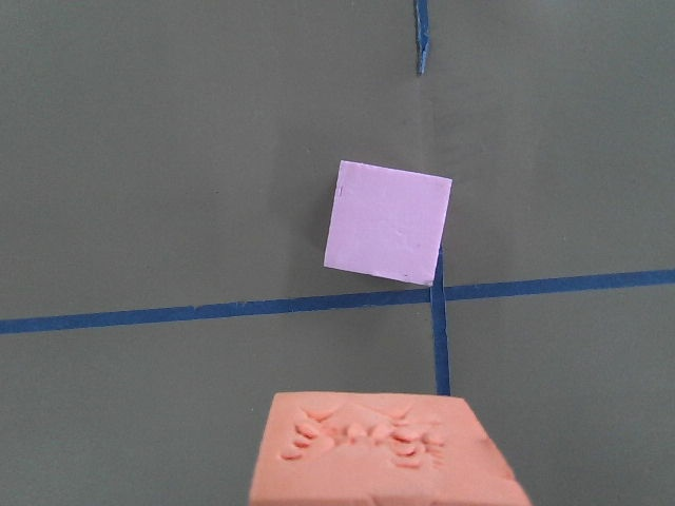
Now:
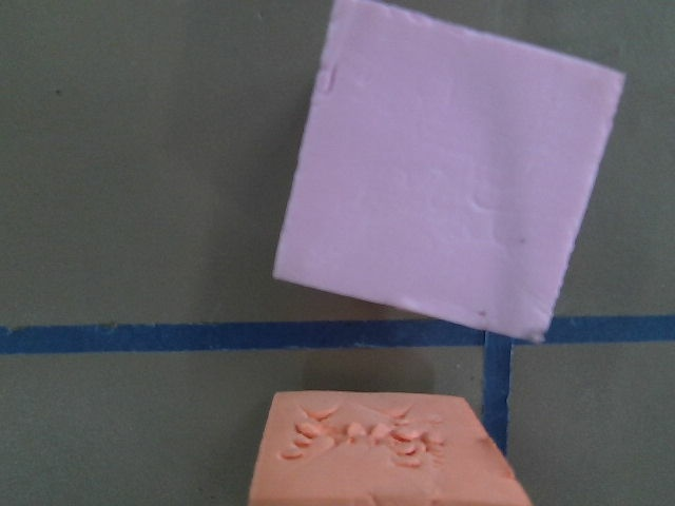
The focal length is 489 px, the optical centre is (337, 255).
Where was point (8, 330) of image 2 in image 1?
[194, 307]
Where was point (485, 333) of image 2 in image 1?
[429, 294]
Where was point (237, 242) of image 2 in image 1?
[302, 257]
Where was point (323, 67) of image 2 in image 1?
[337, 187]
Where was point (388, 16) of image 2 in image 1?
[360, 167]
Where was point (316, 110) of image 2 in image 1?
[336, 202]
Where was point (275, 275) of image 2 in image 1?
[324, 266]
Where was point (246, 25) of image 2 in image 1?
[301, 155]
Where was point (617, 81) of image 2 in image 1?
[449, 182]
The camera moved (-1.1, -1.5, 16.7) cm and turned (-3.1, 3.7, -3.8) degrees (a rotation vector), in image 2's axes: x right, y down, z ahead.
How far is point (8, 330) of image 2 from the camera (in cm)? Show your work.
Same point in image 1: (194, 307)
Lens distortion: small
Corrected for the turn = (194, 307) rotated by (3.1, -3.7, 3.8) degrees = (157, 270)
Parallax in x = 157 - 8 = 149 px
Pixels from centre = 157 - 337 = -180 px
Depth = (focal length * move right - pixels from centre * move ahead) / parallax = (489 * (-1.1) - (-180) * 16.7) / 149 = (-537.9 - (-3006)) / 149 = 2468.1 / 149 = 16.6 cm
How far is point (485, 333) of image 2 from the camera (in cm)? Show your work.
Same point in image 1: (429, 294)
Lens distortion: small
Corrected for the turn = (429, 294) rotated by (3.1, -3.7, 3.8) degrees = (395, 272)
Parallax in x = 395 - 485 = -90 px
Pixels from centre = 395 - 337 = 58 px
Depth = (focal length * move right - pixels from centre * move ahead) / parallax = (489 * (-1.1) - 58 * 16.7) / (-90) = (-537.9 - 968.6) / (-90) = -1506.5 / (-90) = 16.7 cm
